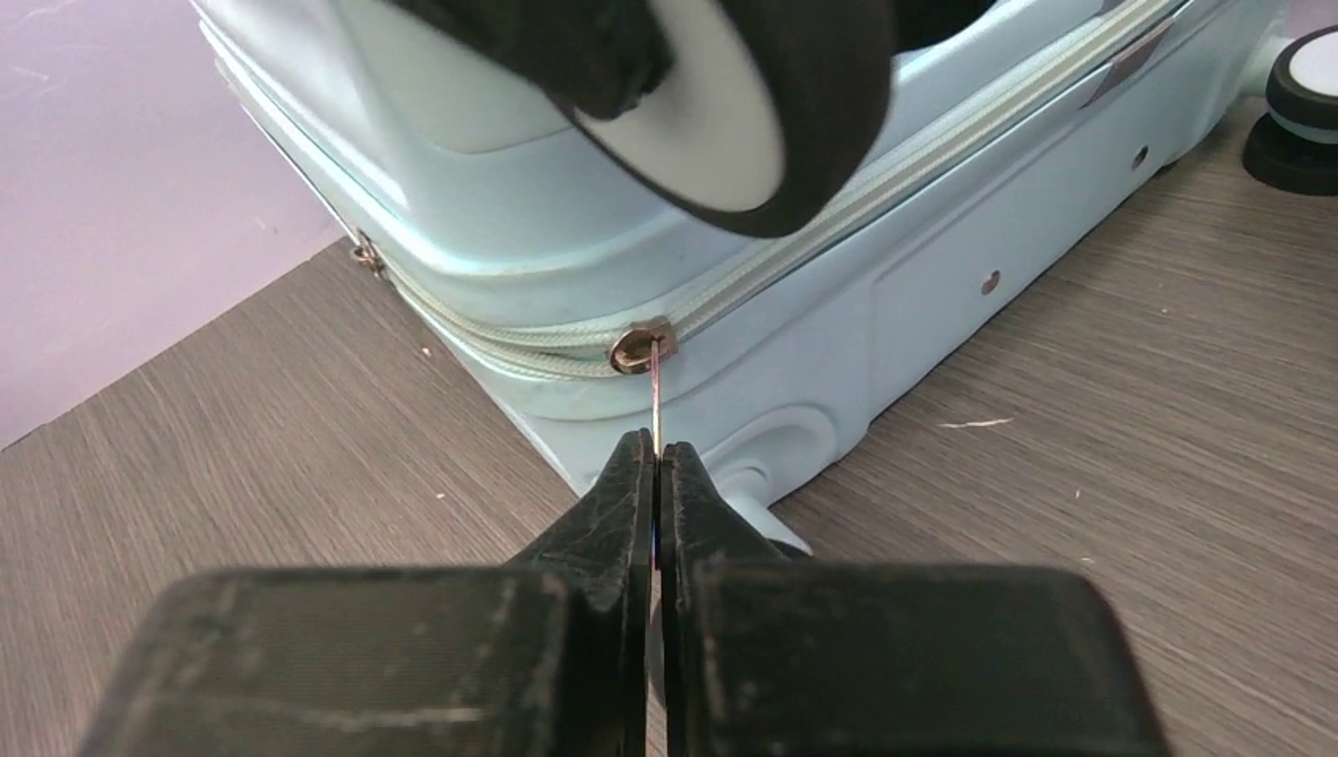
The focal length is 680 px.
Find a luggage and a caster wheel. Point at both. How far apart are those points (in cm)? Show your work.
Luggage: at (527, 245), depth ≈ 13.2 cm
Caster wheel: at (1289, 158), depth ≈ 29.2 cm
Offset in the image plane ≈ 30.3 cm
Depth offset = 29.2 − 13.2 = 16.0 cm
Distance = √(offset in the image plane² + depth offset²) = √(30.3² + 16.0²) = 34.3 cm
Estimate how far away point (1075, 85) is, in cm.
20.2
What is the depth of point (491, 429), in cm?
31.5
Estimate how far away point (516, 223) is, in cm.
12.9
